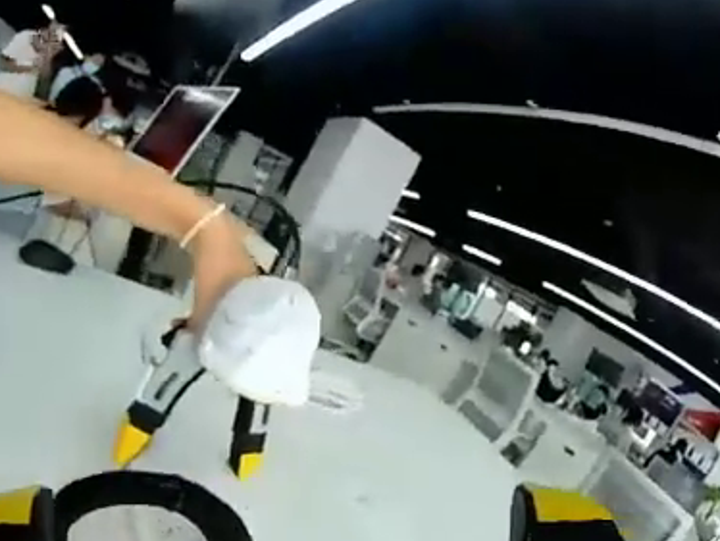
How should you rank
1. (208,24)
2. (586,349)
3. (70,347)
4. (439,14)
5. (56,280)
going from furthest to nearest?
(586,349) → (439,14) → (208,24) → (56,280) → (70,347)

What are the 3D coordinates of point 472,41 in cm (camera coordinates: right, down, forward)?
(93.6, -176.8, 272.1)

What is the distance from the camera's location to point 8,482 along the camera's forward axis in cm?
17.3

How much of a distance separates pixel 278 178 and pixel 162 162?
202.22 inches

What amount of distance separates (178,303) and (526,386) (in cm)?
204.9

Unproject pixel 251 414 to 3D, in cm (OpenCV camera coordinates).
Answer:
(-9.1, 12.3, 32.2)

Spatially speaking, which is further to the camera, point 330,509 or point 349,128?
point 349,128

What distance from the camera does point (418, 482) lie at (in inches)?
21.55

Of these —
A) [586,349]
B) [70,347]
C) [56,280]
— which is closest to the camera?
[70,347]

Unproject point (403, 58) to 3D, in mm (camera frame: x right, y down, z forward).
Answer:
(477, -1979, 3451)

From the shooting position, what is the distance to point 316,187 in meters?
4.657

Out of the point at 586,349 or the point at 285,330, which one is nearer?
the point at 285,330

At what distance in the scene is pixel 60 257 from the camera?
531mm

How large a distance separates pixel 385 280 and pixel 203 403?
3402mm

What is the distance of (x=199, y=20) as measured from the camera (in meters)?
0.918

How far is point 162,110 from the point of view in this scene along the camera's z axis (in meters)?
0.911

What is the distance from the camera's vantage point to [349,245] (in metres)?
4.390

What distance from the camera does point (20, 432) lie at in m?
0.221

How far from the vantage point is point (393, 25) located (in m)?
3.057

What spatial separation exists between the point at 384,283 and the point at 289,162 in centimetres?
288.7

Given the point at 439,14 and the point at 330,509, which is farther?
the point at 439,14

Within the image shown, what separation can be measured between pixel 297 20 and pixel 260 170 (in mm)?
2859

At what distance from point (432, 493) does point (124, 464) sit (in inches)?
17.38
